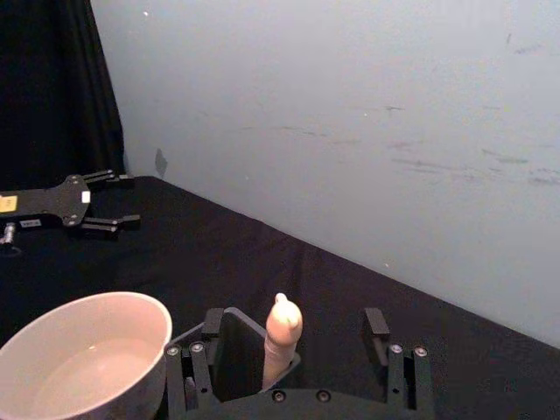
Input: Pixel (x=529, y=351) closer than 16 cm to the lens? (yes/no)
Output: no
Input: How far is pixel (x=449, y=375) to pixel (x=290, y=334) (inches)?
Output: 9.7 in
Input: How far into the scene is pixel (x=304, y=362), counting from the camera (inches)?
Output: 13.7 in
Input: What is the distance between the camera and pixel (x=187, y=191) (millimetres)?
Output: 789 mm
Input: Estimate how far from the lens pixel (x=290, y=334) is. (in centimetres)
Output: 15.9 cm
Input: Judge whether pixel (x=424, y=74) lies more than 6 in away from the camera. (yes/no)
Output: yes
